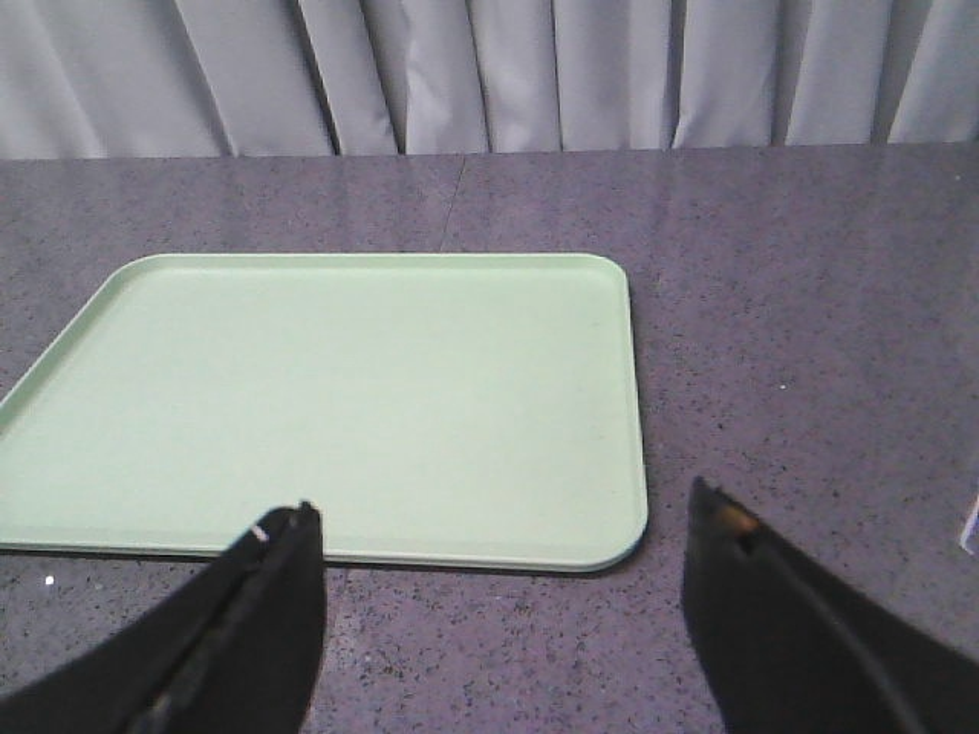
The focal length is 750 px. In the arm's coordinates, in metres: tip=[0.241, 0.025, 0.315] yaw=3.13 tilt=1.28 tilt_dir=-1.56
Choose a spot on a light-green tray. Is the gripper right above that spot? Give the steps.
Light-green tray: at (354, 398)
Going straight down, the gripper lands: below the image
Offset right in the image: about -0.100 m
Offset up in the image: about 0.265 m
Image right, in the arm's axes = (cos(yaw), sin(yaw)) = (cos(3.13), sin(3.13)) = (-1.000, 0.012)
Image up, in the arm's axes = (-sin(yaw), cos(yaw)) = (-0.012, -1.000)
Move = offset right * image right + offset up * image up = -0.100 * (-1.000, 0.012) + 0.265 * (-0.012, -1.000) = (0.097, -0.266) m
Goal = tip + move = (0.241, 0.025) + (0.097, -0.266) = (0.338, -0.241) m
Length of the move = sqrt(0.097^2 + (-0.266)^2) = 0.283 m
Lined up (within 0.02 m)? 0.283 >= 0.02, so no
